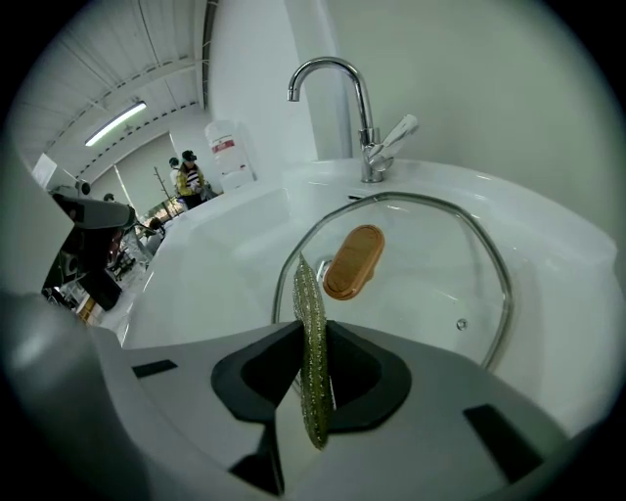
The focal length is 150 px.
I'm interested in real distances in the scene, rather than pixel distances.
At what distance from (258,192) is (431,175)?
49.3cm

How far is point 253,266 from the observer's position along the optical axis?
35.8 cm

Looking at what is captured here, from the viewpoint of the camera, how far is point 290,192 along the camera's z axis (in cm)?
46.8

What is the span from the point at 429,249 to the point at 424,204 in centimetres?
6.8

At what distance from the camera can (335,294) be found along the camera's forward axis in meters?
0.120

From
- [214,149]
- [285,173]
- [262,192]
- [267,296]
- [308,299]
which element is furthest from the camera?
[214,149]

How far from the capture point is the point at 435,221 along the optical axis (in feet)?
0.562

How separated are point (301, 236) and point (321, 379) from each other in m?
0.367

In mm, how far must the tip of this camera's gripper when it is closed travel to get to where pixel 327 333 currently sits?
20

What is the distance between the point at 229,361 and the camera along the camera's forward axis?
0.050m

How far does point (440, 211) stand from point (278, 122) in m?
0.704

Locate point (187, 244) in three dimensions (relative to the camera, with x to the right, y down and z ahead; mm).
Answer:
(-312, -15, 294)

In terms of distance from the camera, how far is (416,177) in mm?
238

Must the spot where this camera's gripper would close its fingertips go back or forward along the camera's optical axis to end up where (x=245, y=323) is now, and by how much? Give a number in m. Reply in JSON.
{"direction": "forward", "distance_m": 0.122}

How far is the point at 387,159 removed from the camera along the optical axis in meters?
0.201

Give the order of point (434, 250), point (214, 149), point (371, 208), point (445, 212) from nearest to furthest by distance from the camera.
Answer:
point (445, 212) → point (434, 250) → point (371, 208) → point (214, 149)

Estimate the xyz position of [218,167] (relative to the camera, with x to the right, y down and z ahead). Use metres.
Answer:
(-0.861, -0.737, 1.081)

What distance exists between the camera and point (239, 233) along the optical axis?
1.388ft

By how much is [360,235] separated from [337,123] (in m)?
0.533

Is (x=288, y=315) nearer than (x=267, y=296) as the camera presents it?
Yes

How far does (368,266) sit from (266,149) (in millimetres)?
930

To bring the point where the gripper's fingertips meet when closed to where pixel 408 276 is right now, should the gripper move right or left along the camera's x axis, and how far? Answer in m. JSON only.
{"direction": "right", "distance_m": 0.163}

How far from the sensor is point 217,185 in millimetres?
2490

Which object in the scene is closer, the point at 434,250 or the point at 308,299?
the point at 308,299

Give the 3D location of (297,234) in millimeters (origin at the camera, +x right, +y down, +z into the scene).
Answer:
(-51, -47, 433)

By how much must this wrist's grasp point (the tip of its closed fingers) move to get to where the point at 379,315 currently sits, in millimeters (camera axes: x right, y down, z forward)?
(103, 45, 95)

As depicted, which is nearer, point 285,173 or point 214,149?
point 285,173
